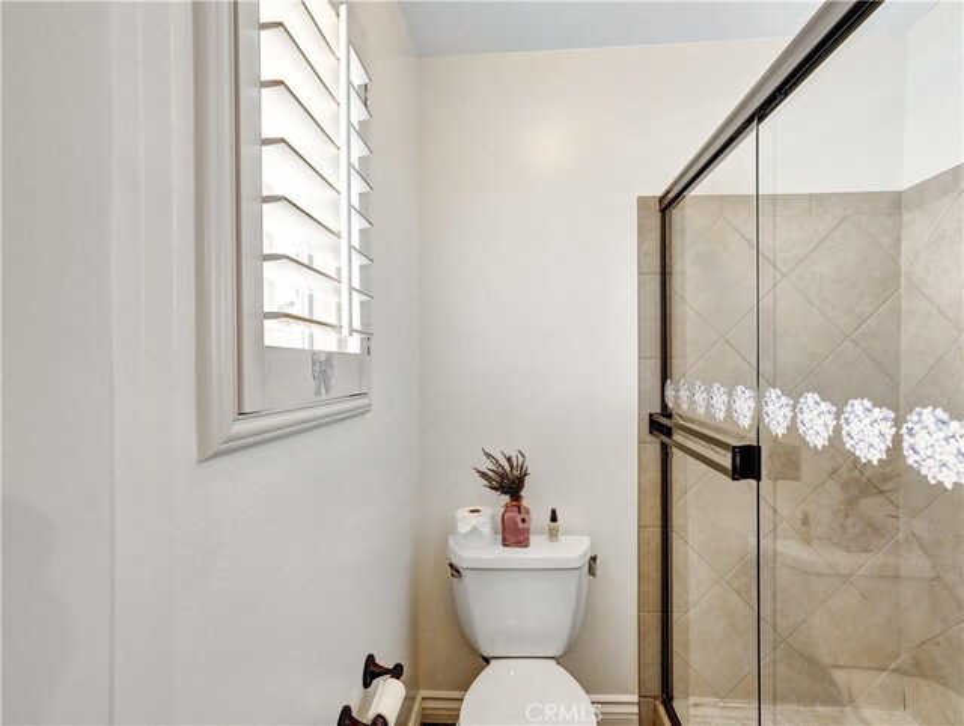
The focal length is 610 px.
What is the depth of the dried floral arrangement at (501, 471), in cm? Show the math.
Edges: (472, 469), (529, 469)
Actual size ≈ 18.3 cm
Size in pixels = 529 - 472 = 57 px
Distance from the camera = focal length * actual size / size in pixels = 610 * 18.3 / 57 = 195.8 cm
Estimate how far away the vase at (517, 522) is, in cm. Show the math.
Edges: (515, 499), (515, 547)
Actual size ≈ 14.9 cm
Size in pixels = 547 - 499 = 48 px
Distance from the camera = focal length * actual size / size in pixels = 610 * 14.9 / 48 = 189.4 cm
